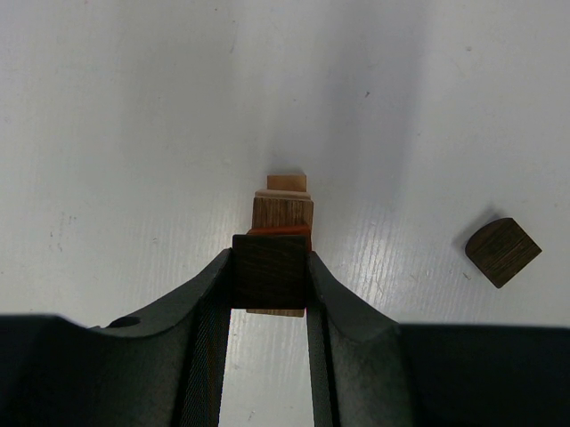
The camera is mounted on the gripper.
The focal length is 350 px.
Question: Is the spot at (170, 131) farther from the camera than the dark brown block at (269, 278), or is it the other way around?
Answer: the spot at (170, 131)

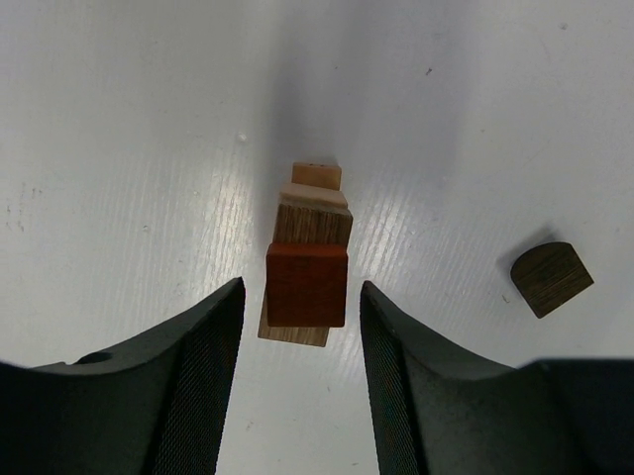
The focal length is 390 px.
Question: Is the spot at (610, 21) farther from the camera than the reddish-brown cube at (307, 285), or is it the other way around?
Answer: the spot at (610, 21)

